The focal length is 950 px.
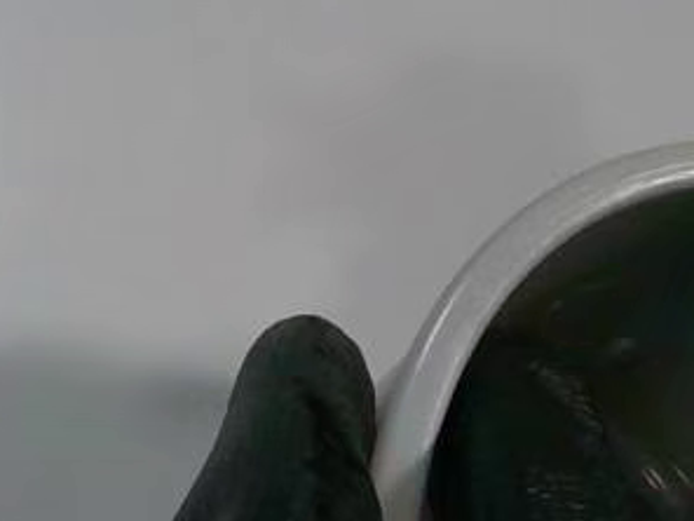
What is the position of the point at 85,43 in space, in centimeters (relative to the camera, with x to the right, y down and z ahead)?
(-5.0, -4.1, 18.1)

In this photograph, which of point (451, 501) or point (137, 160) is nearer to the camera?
point (451, 501)

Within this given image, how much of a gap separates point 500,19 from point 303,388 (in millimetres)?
166

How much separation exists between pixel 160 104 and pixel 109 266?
0.035 metres

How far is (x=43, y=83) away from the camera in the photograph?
0.174 m

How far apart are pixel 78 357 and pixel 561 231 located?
97 millimetres

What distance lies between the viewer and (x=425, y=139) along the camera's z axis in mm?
201

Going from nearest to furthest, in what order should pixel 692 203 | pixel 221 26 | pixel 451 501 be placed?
pixel 451 501, pixel 692 203, pixel 221 26

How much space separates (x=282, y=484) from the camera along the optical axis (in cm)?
6.5

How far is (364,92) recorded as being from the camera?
20.0 cm

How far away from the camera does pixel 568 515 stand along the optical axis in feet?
0.210

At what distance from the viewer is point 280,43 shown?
19.7cm

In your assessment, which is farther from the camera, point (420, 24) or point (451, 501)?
point (420, 24)

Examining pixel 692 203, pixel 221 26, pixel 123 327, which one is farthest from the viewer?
pixel 221 26

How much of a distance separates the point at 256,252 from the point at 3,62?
58 millimetres

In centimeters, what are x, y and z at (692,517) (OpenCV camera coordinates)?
(5.0, 3.7, 13.8)

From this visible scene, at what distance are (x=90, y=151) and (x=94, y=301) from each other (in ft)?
0.096

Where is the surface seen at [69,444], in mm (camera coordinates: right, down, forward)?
(-45, 30, 151)

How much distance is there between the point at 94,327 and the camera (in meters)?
0.160

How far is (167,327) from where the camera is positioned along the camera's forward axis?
6.49 inches

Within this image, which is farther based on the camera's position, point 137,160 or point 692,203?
point 137,160

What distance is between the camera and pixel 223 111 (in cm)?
18.6

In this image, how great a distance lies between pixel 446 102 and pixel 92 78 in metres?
0.075
